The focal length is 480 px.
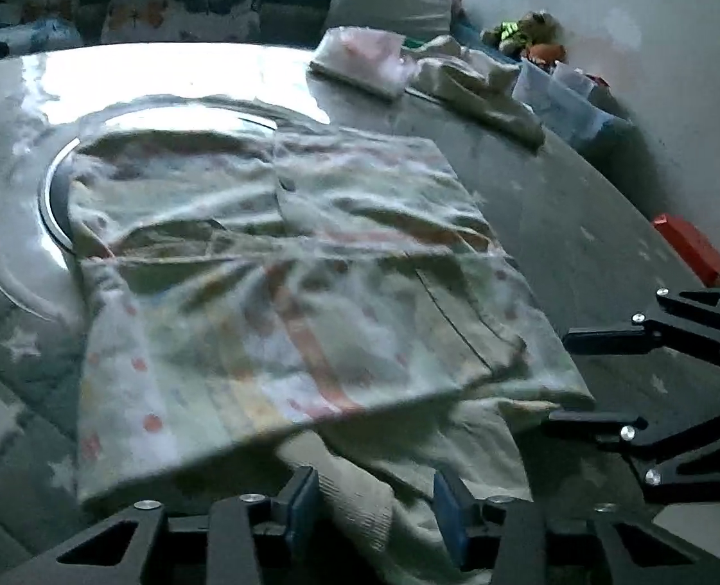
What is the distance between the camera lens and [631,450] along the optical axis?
18.4cm

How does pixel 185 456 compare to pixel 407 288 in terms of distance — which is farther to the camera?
pixel 407 288

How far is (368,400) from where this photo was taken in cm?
21.2

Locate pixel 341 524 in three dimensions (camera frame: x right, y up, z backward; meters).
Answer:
(-0.008, -0.086, -0.163)

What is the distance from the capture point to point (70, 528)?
0.486ft

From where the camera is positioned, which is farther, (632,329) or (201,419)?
(632,329)

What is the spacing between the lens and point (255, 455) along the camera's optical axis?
179 millimetres

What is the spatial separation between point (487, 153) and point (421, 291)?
322 millimetres

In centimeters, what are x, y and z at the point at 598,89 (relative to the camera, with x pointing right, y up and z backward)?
(86.2, 78.8, -150.4)

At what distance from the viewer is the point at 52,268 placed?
237 mm

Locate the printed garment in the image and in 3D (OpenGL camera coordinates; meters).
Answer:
[272, 271], at (-0.048, 0.012, -0.257)

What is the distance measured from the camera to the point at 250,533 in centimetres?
8.1

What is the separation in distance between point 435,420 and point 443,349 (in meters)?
0.05

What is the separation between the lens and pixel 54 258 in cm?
24.4

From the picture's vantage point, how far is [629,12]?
147.7 cm

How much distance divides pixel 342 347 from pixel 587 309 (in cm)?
24.5

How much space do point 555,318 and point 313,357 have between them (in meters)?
0.21

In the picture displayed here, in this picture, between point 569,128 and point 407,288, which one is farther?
point 569,128
